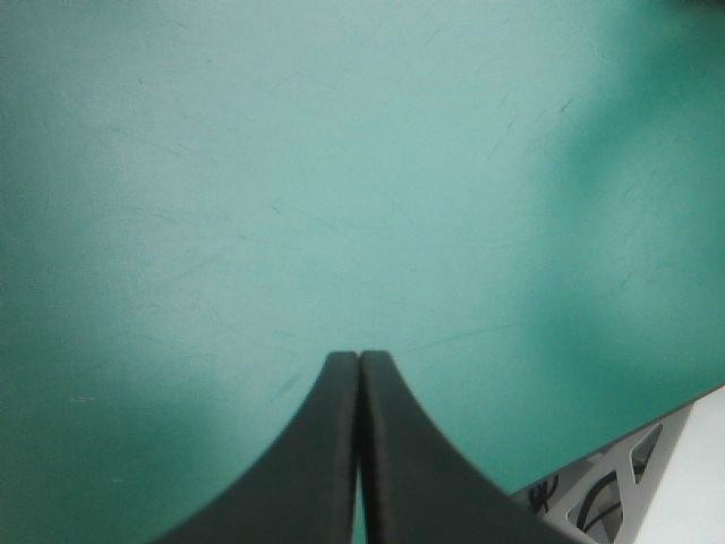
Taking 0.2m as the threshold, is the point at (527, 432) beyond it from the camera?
yes

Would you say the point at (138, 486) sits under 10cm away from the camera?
no

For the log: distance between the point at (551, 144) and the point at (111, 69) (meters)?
0.286m

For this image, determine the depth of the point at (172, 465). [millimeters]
269mm

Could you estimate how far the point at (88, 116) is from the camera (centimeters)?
29.3cm

